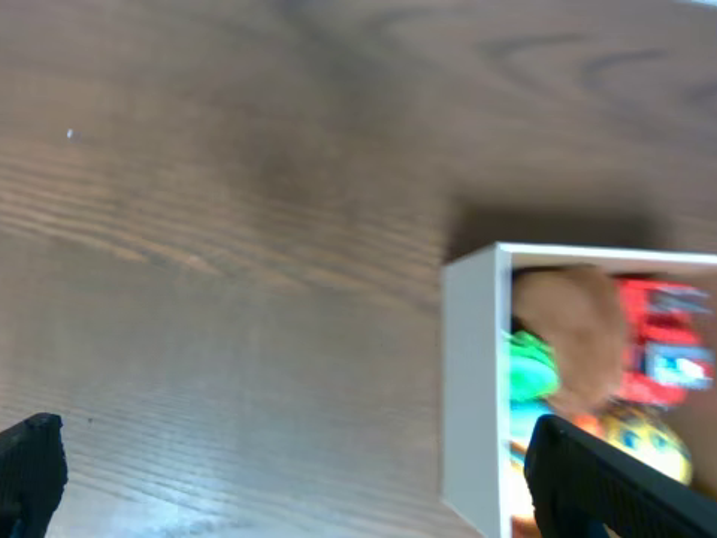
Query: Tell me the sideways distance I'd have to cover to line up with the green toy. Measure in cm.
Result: 16.4 right
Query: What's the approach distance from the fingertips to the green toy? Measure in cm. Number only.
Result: 18.5
